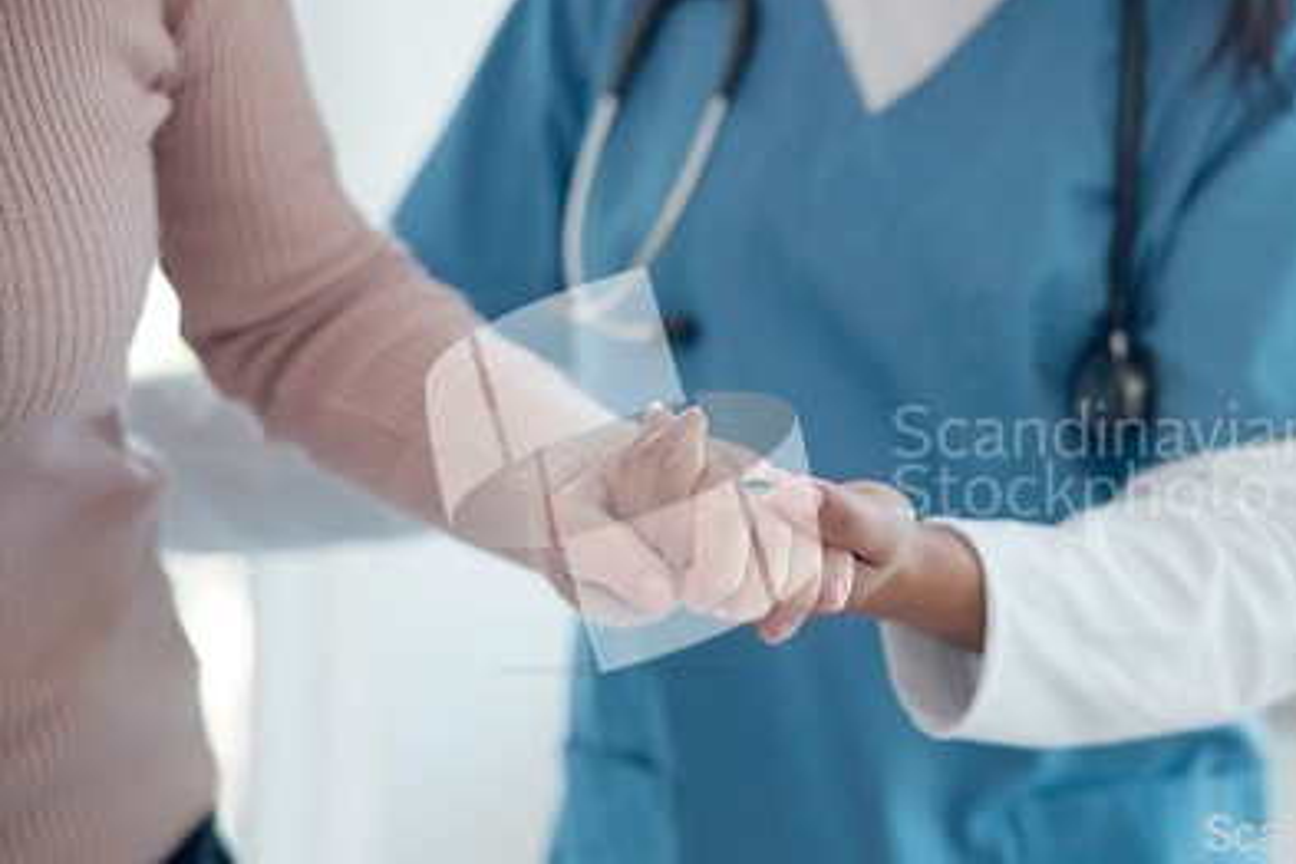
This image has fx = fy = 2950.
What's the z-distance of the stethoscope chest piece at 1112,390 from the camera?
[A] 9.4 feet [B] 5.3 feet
[B] 5.3 feet
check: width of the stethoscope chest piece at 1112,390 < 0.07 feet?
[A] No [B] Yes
[A] No
